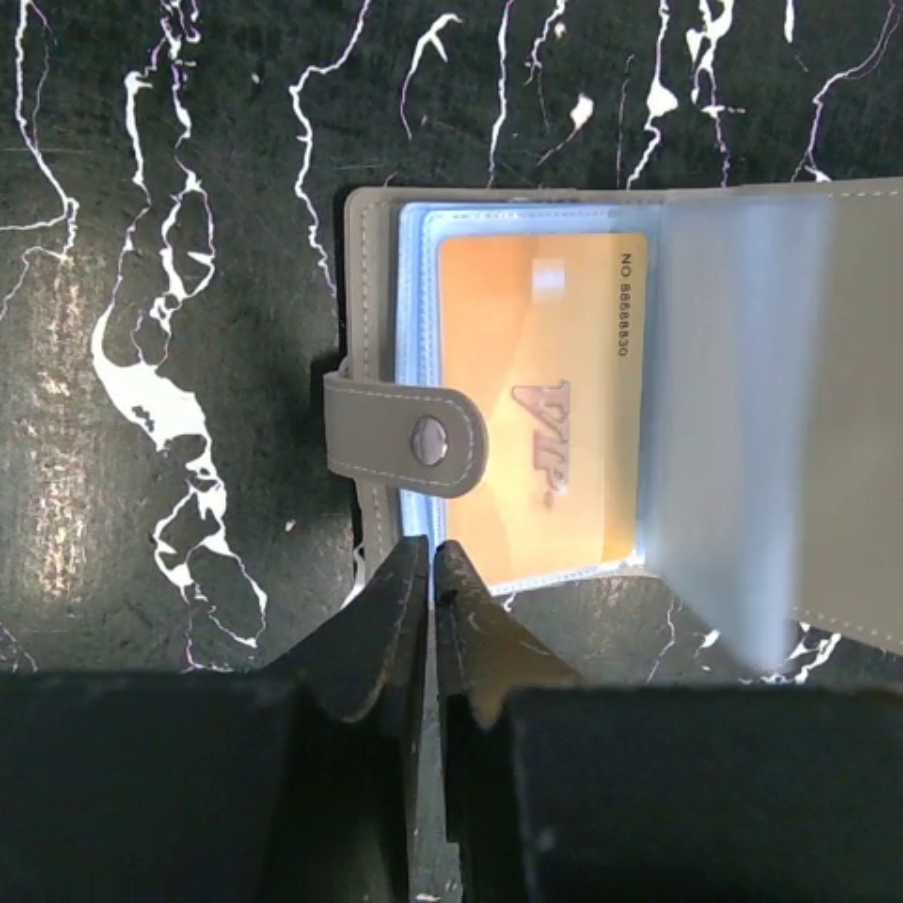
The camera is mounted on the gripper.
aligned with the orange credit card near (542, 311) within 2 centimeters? nope
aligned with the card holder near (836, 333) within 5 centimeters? nope
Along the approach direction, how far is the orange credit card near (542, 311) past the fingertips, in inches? 2.2 inches
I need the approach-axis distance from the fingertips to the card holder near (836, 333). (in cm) 4.7 centimeters
